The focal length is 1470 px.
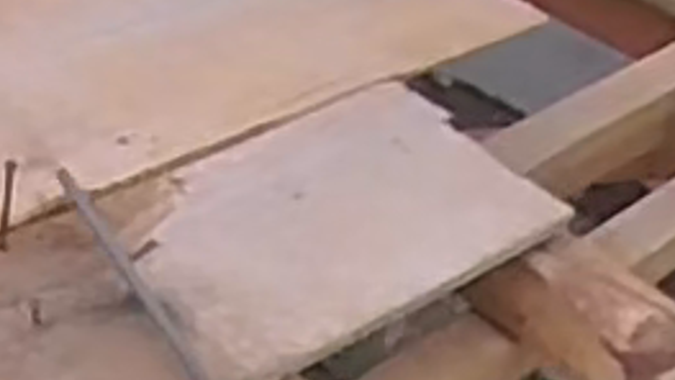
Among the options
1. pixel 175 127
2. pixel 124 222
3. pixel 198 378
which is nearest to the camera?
pixel 198 378

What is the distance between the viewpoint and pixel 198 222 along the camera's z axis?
76.4 centimetres

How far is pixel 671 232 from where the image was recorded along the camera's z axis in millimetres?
975

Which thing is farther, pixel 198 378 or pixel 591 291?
pixel 591 291

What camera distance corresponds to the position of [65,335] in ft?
2.215

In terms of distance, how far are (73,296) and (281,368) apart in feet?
0.341

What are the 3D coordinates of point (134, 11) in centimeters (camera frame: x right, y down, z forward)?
(-12.7, -11.2, 91.6)

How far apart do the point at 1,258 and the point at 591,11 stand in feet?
2.386

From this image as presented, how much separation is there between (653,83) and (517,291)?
1.184 feet

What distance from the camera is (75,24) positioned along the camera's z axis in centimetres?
88.5

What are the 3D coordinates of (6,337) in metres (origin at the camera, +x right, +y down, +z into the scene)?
(-0.153, 0.069, 0.673)

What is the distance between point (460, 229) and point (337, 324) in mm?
95

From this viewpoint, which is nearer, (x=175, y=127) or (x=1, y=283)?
(x=1, y=283)

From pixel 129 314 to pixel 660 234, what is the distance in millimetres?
415

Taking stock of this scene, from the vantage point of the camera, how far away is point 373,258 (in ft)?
2.474

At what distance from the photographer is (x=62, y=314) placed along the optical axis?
0.686m

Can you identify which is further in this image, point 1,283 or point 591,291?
point 591,291

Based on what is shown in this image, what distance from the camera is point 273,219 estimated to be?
773 millimetres

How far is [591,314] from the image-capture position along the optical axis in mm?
808

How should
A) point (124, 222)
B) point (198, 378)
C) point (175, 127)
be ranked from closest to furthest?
point (198, 378) < point (124, 222) < point (175, 127)

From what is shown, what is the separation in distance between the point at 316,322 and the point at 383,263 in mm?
54

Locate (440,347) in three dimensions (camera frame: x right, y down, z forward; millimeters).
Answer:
(55, 85, 814)

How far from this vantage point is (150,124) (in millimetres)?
827
